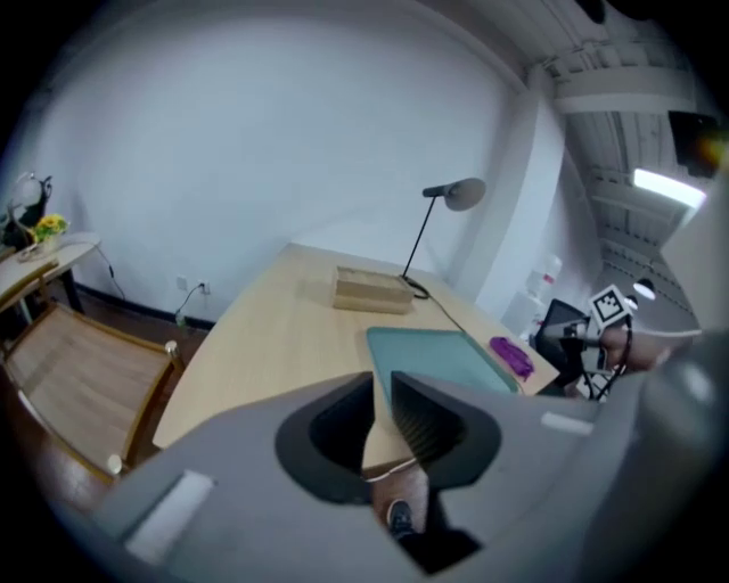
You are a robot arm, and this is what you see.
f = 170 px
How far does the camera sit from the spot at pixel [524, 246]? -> 40.9 inches
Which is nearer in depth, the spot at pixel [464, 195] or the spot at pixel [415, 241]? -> The spot at pixel [464, 195]
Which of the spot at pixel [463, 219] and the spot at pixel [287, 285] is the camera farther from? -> The spot at pixel [463, 219]
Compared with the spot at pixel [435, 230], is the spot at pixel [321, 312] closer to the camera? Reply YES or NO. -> YES
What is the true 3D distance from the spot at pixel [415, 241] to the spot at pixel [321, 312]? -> 35.4 inches
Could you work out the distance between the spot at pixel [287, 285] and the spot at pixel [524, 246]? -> 62.8 inches
